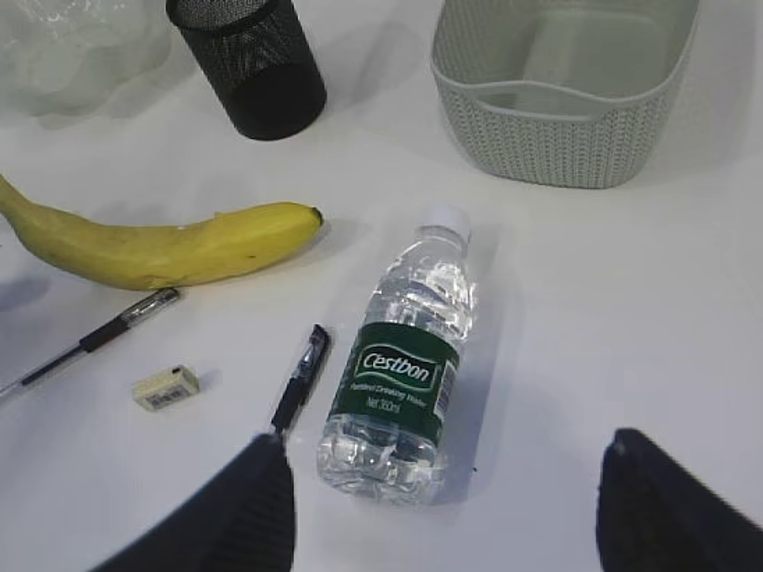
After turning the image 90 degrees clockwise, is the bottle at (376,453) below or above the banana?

Below

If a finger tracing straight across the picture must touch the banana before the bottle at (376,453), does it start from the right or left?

Left

